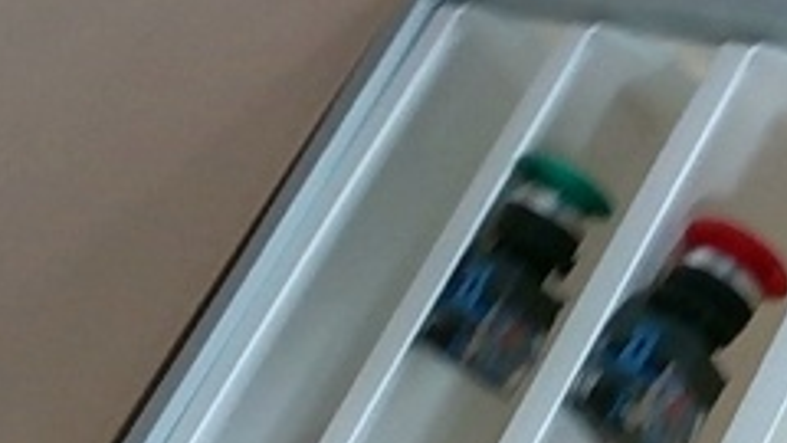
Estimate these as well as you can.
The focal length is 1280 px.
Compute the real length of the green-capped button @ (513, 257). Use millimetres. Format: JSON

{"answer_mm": 76}

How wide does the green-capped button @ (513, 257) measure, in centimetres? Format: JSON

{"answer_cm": 3}

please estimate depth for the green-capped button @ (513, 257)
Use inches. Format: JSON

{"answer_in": 17}

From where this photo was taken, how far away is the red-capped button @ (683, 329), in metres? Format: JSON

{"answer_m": 0.39}

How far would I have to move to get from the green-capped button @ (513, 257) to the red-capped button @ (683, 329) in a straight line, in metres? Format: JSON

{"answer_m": 0.07}

